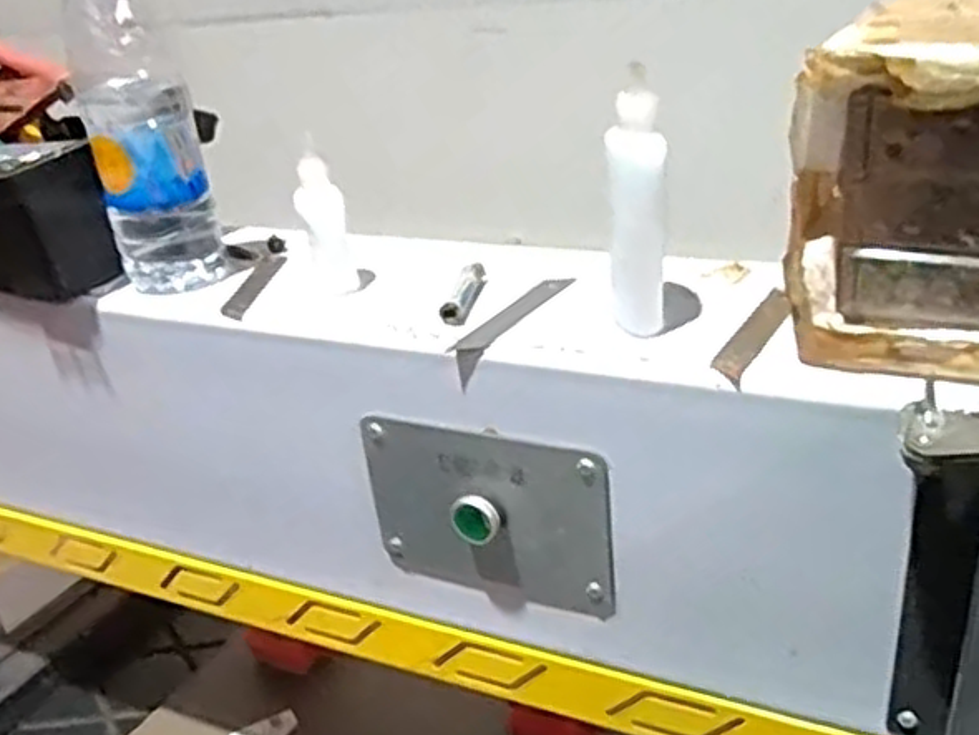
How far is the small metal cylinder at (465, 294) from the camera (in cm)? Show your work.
Edges: (481, 263), (446, 325)
Actual size ~ 4.0 cm
Size in the image = sqrt((481 - 446)**2 + (325 - 263)**2) = 71 px
Focal length ~ 990 px
Depth = focal length * actual size / size in the image = 990 * 4.0 / 71 = 55.8 cm
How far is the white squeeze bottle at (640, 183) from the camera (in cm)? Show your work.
Edges: (636, 62), (636, 337)
Actual size ~ 13.4 cm
Size in the image = 337 - 62 = 275 px
Depth = focal length * actual size / size in the image = 990 * 13.4 / 275 = 48.2 cm
